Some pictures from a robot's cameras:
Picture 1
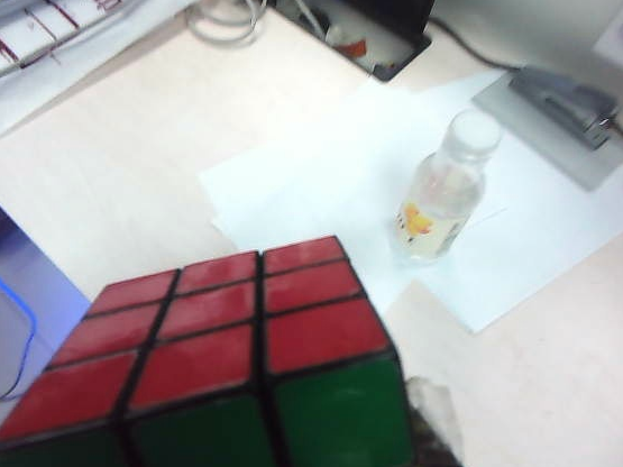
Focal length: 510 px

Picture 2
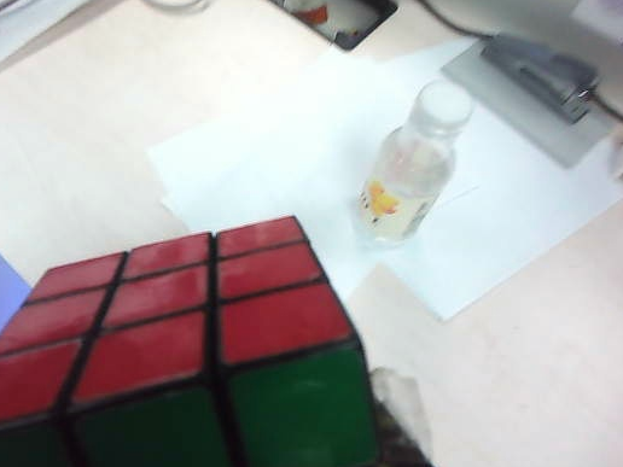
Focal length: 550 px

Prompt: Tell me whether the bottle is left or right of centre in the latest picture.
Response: right

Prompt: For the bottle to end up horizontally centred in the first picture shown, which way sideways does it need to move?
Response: left

